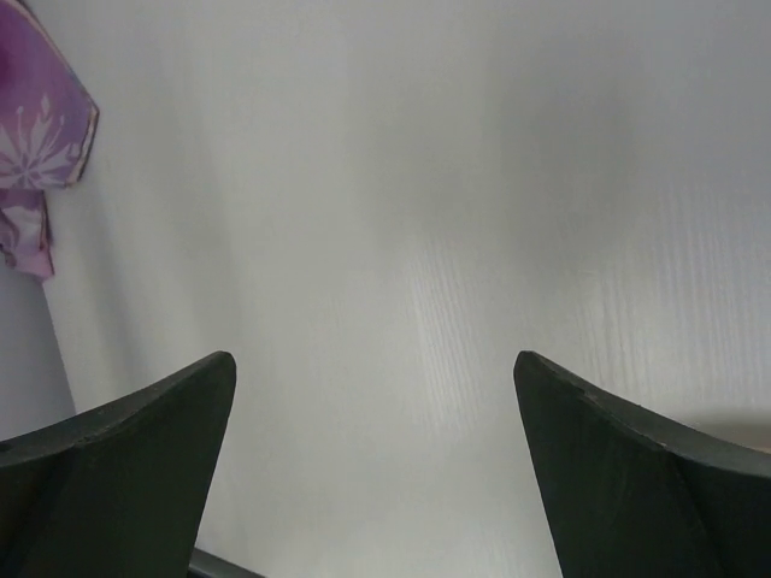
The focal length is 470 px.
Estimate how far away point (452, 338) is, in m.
0.30
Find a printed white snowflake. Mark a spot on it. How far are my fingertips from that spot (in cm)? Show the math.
Where the fingertips would meet: pixel (373, 357), depth ≈ 14.9 cm
Printed white snowflake: pixel (30, 161), depth ≈ 56.2 cm
Forward = object depth − fingertip depth = 56.2 − 14.9 = 41.3 cm
Right of the fingertips ≈ -42.4 cm
Down from the fingertips ≈ -17.8 cm
Total distance = √(forward² + right² + down²) = √(41.3² + (-42.4)² + (-17.8)²) = 61.8 cm
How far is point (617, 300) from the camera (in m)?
0.24
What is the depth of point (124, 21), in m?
0.43
